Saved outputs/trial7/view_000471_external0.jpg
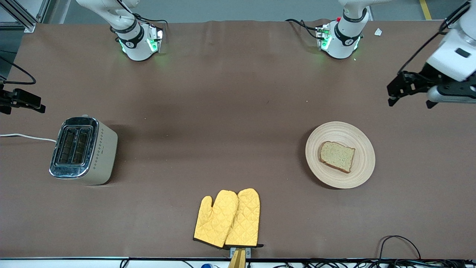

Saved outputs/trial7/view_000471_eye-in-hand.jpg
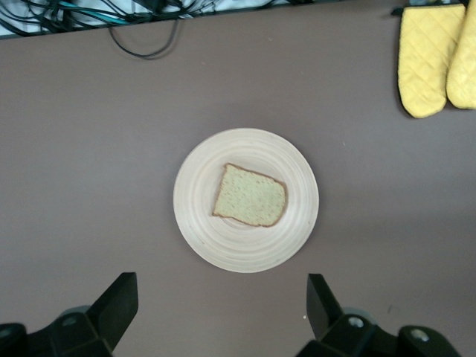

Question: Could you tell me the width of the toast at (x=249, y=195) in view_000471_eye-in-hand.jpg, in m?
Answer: 0.146 m

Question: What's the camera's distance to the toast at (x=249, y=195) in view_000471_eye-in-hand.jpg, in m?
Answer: 0.618 m

